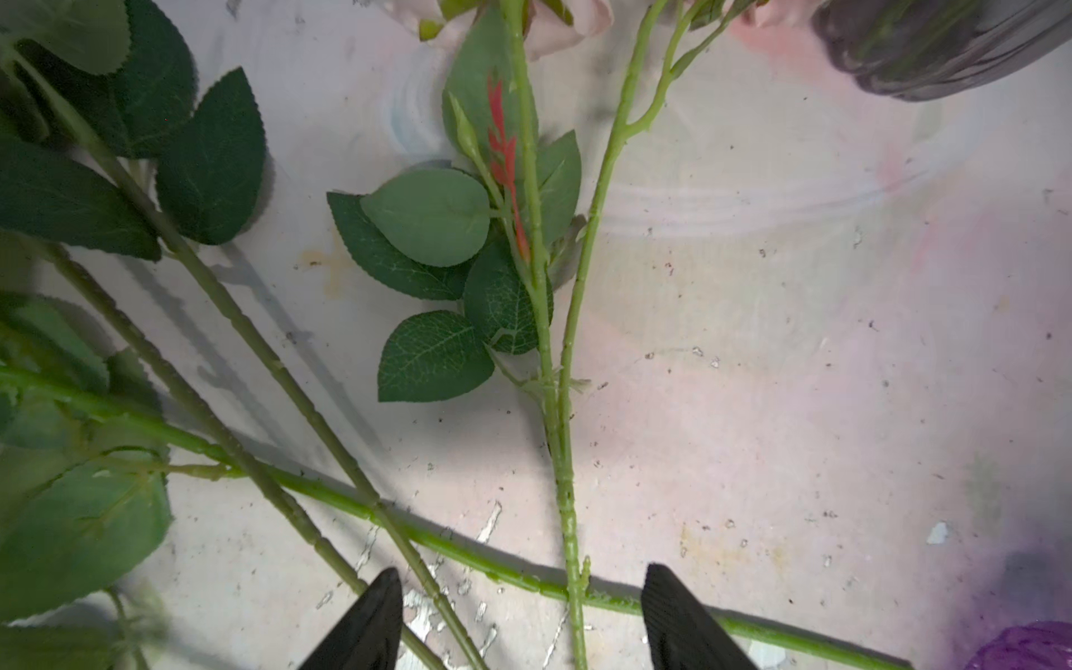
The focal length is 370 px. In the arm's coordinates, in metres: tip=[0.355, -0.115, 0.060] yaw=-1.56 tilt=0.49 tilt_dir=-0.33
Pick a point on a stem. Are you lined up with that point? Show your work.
Stem: pixel (87, 138)
Going straight down, the gripper lands at: (501, 498)
Error right in the image ≈ -0.122 m
Error up in the image ≈ 0.111 m
Image right, in the arm's axes = (cos(yaw), sin(yaw)) = (cos(-1.56), sin(-1.56)) = (0.011, -1.000)
Image up, in the arm's axes = (-sin(yaw), cos(yaw)) = (1.000, 0.011)
Move = error right · image right + error up · image up = -0.122 · (0.011, -1.000) + 0.111 · (1.000, 0.011) = (0.110, 0.123) m
New position = tip + move = (0.355, -0.115) + (0.110, 0.123) = (0.465, 0.008) m
Length of the move = √(0.110² + 0.123²) = 0.165 m
Lined up (within 0.02 m)? 0.165 ≥ 0.02, so no
